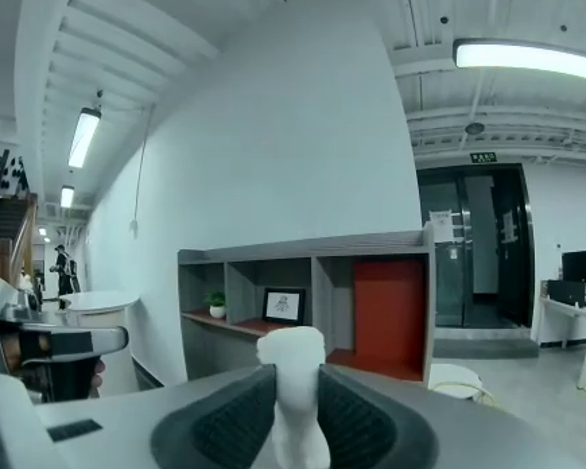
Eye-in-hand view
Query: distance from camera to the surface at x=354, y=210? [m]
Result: 0.578 meters
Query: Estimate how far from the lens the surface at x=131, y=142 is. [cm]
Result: 200.5 centimeters
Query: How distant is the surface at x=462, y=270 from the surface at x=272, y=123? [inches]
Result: 127.5 inches
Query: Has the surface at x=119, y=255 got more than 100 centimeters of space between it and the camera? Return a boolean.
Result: True
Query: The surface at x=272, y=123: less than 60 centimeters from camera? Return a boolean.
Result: False
